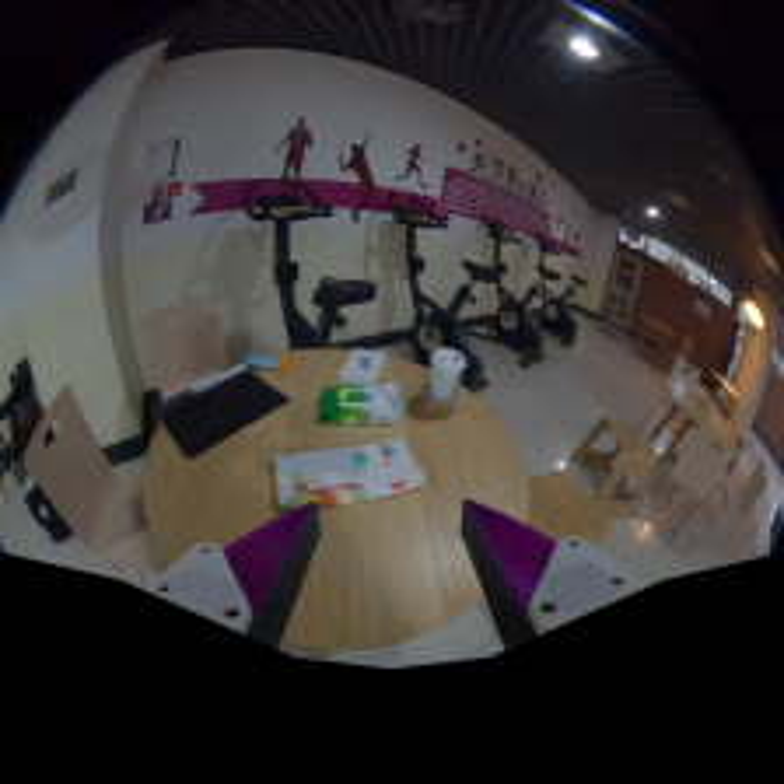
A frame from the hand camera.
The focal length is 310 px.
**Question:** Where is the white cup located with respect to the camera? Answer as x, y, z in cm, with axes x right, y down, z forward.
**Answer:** (13.7, -2.8, 77.2)

